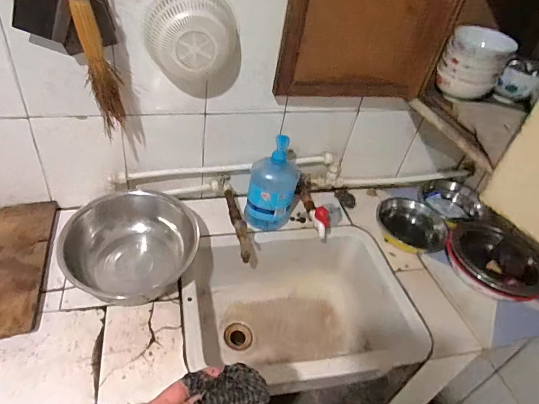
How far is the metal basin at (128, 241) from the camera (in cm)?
88.0
